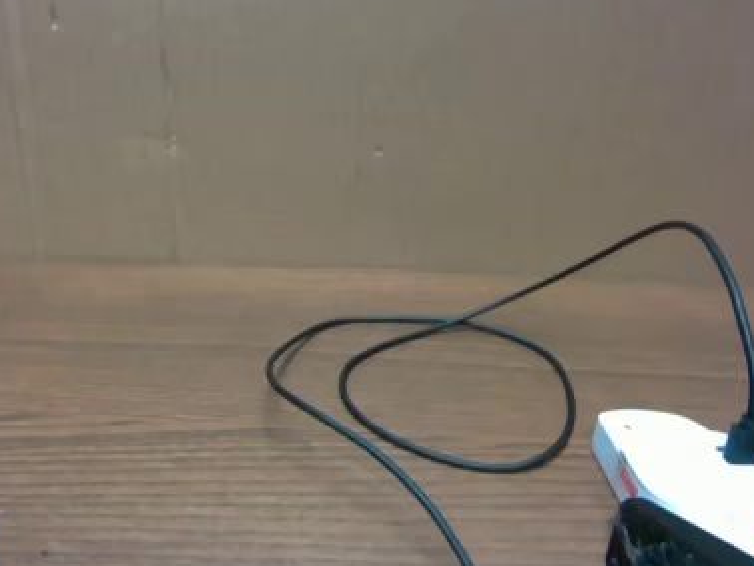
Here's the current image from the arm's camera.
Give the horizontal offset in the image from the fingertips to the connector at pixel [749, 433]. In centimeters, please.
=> right 20.4 centimeters
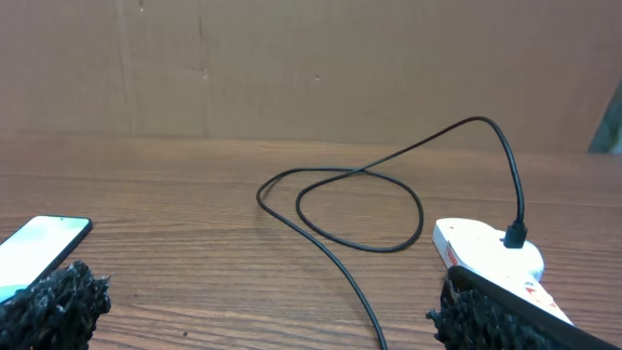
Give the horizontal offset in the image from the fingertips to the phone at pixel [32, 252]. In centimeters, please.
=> left 25.3 centimeters
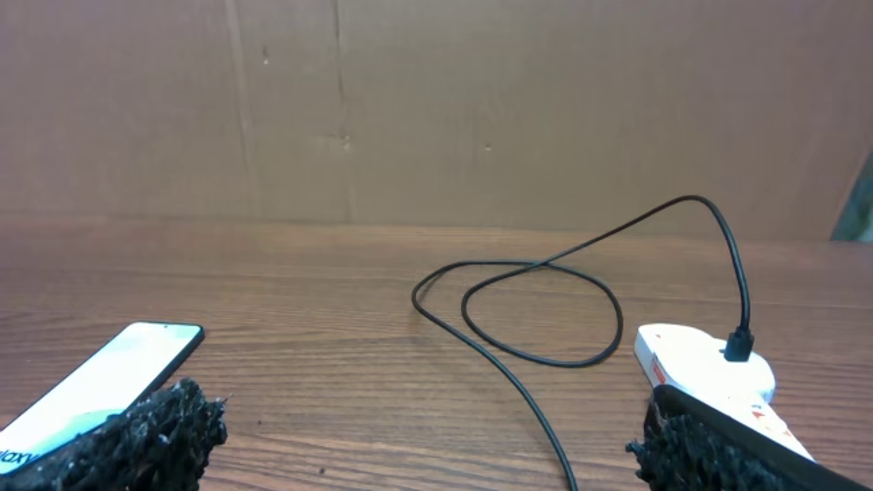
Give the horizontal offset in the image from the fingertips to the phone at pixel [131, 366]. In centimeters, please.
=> left 25.2 centimeters
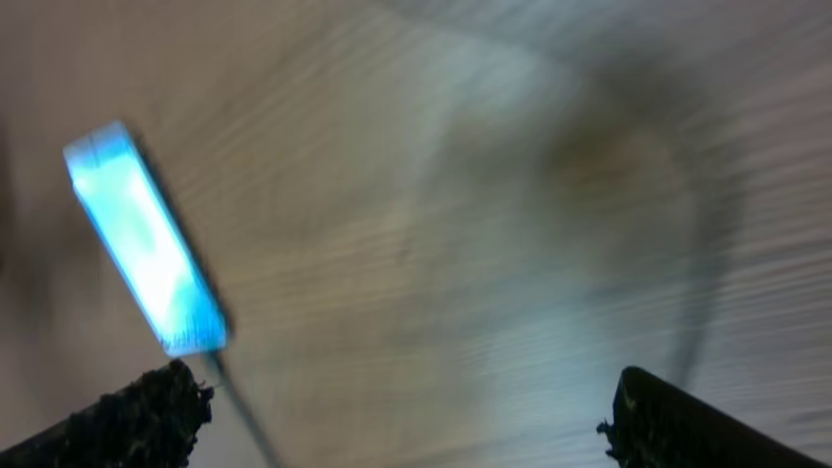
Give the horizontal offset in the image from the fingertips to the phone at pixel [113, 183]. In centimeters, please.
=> left 20.8 centimeters
